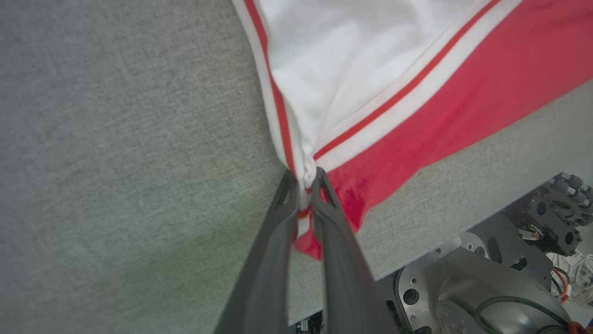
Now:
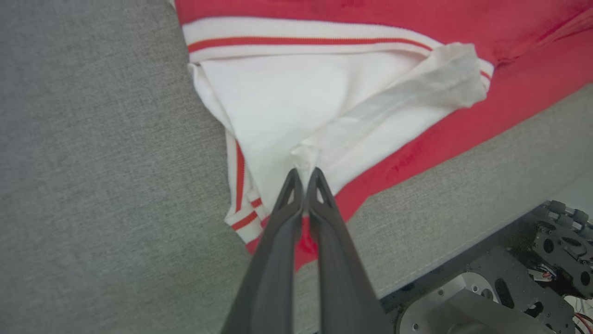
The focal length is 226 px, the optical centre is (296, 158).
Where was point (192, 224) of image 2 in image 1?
[221, 205]
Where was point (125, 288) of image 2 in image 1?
[149, 276]
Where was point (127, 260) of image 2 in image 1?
[148, 246]
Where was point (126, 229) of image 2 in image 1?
[144, 212]
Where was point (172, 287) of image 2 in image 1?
[202, 272]
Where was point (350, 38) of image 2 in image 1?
out of view
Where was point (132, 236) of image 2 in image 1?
[152, 221]
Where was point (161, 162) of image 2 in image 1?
[179, 132]
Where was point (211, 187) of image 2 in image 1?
[242, 162]
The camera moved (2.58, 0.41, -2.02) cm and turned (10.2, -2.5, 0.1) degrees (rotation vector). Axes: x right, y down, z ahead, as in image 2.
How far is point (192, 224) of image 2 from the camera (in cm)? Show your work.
Same point in image 1: (221, 205)
Lens distortion: small
Without the rotation = (221, 205) rotated by (-10.2, 2.5, -0.1) degrees = (228, 248)
Disparity in x = 228 - 192 = 36 px
Pixels from centre = 228 - 296 = -68 px
Depth = (focal length · move right - pixels from centre · move ahead) / disparity = (226 · 2.58 - (-68) · (-2.02)) / 36 = (583.08 - 137.36) / 36 = 445.72 / 36 = 12.4 cm
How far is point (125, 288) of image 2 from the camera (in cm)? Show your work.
Same point in image 1: (149, 276)
Lens distortion: too large to triangulate
Estimated depth ≈ 11.4 cm
